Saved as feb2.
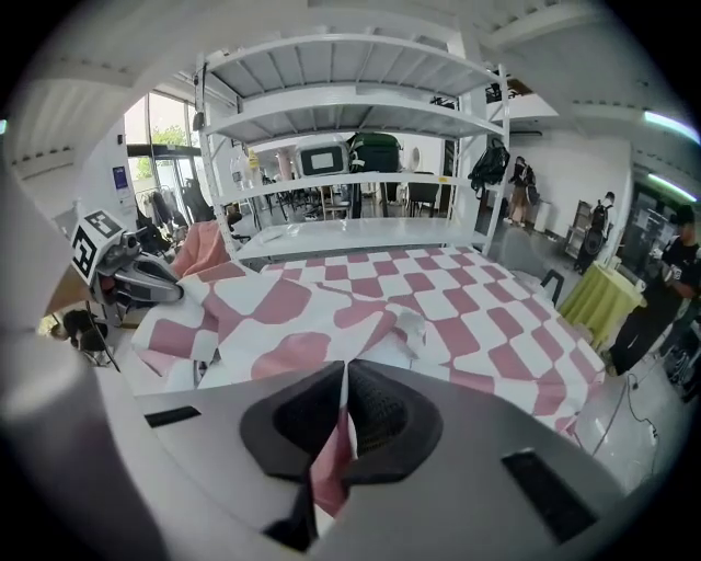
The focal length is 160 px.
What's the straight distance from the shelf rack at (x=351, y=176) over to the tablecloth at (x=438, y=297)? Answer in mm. 789
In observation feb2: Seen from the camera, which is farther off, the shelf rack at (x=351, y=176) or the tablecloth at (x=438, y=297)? shelf rack
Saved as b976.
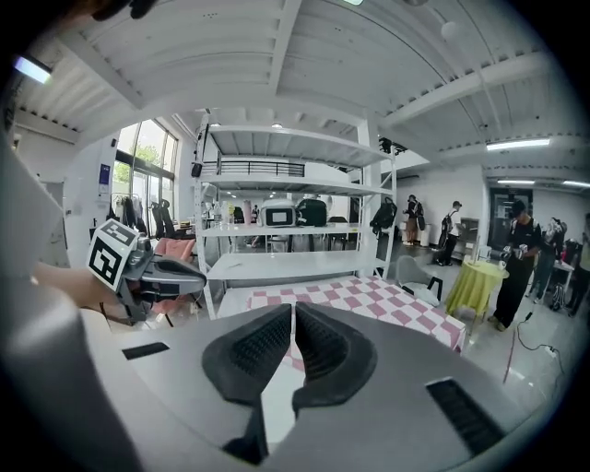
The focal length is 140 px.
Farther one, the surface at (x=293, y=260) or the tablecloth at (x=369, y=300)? surface at (x=293, y=260)
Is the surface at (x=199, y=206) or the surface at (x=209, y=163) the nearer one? surface at (x=199, y=206)
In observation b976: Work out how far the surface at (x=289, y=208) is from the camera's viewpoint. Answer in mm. 1212
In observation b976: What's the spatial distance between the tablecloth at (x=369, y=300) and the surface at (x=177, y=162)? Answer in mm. 7773
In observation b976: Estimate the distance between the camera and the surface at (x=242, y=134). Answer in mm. 1023
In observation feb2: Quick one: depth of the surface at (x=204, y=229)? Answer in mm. 1371
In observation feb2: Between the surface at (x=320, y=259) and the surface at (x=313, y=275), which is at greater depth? surface at (x=320, y=259)
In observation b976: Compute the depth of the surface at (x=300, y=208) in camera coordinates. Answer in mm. 1291
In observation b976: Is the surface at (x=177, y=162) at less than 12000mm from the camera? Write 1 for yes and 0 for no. 1
